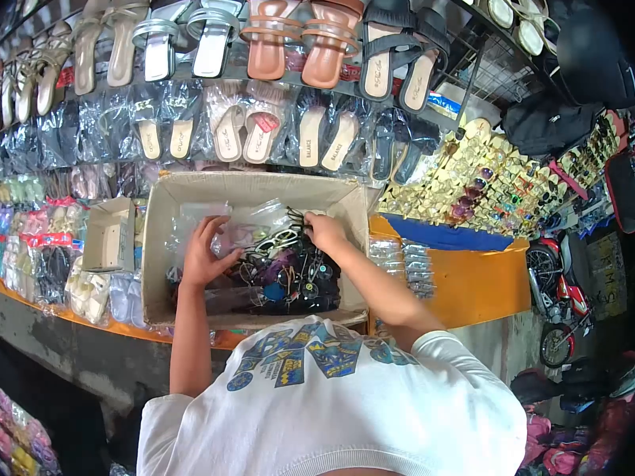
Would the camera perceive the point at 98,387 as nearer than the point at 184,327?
No

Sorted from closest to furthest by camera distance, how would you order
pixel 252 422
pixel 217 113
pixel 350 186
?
pixel 252 422, pixel 217 113, pixel 350 186

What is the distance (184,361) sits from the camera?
0.36m

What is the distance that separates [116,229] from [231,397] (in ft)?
2.32

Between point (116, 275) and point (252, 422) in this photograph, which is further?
point (116, 275)

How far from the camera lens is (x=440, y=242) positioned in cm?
107.0

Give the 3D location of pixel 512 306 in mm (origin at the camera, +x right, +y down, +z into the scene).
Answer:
(1362, 454, 1234)

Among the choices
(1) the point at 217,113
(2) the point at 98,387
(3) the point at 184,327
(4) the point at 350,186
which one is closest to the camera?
(3) the point at 184,327

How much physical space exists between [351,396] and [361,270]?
350 millimetres

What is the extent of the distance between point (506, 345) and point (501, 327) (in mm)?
229

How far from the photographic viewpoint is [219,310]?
55.7 cm

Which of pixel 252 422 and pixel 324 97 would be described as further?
pixel 324 97

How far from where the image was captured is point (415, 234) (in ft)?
3.38

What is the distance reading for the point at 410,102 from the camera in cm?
38.8

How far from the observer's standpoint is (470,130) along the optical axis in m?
0.67

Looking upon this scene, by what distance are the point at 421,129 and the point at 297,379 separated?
23.22 inches

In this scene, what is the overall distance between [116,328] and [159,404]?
581 mm

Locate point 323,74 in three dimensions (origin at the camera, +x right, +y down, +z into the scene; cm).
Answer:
(1.4, -28.0, 35.2)

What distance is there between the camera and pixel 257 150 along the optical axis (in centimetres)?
53.5

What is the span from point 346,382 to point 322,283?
1.572 ft

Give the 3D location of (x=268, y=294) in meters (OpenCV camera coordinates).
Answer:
(-0.133, 0.156, 0.651)

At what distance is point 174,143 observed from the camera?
481 millimetres

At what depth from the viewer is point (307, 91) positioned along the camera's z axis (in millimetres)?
458
